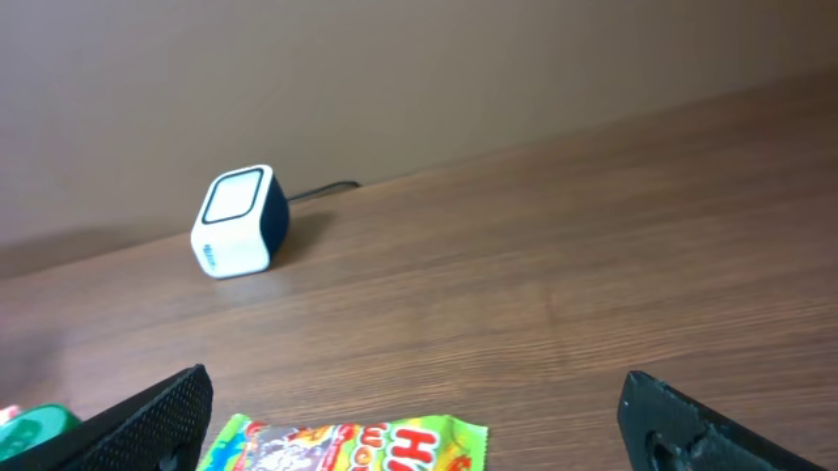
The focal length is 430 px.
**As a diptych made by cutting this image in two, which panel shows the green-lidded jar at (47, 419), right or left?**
left

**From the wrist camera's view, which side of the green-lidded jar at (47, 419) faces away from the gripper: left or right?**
left

